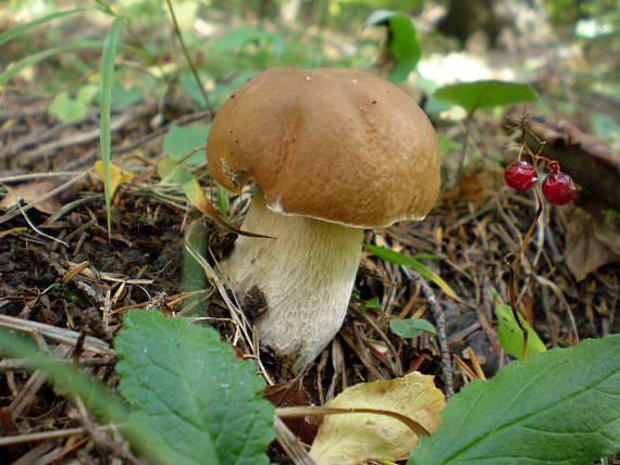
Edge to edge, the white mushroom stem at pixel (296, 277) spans 5 centimetres.
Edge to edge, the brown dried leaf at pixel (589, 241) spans 3 centimetres.
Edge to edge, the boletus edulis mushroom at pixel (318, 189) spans 7 centimetres.
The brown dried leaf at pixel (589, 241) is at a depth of 28 centimetres.
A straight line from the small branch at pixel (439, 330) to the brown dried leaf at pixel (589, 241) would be 10 centimetres long.
